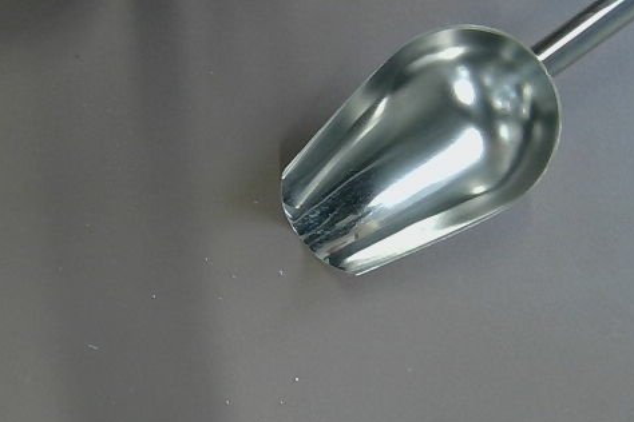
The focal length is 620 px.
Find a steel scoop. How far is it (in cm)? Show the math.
Location: (423, 144)
Opposite edges: (439, 31), (550, 156)
Size in pixels = √((550 - 439)² + (156 - 31)²) = 167 px
Real size ≈ 8.3 cm
Depth = focal length × real size / size in pixels = 620 × 8.3 / 167 = 30.8 cm
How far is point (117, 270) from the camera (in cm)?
35.9
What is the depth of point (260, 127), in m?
0.35
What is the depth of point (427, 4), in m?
0.34
